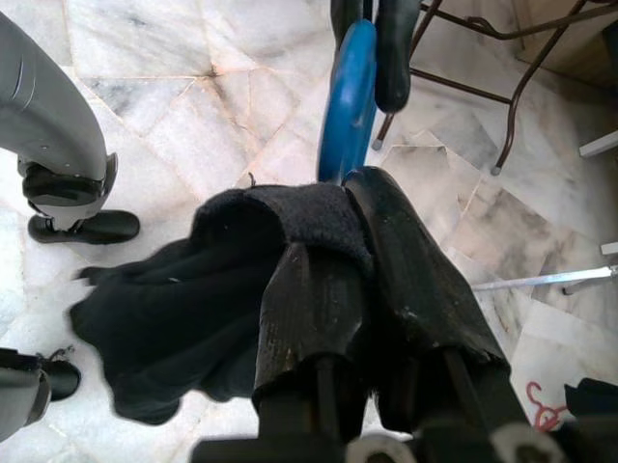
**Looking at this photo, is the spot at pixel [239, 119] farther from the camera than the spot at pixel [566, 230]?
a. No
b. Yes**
a

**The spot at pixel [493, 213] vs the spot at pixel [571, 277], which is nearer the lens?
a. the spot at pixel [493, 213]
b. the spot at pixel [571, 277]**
b

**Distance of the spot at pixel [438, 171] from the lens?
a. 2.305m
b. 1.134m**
b

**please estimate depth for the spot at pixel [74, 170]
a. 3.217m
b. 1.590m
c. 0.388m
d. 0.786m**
c

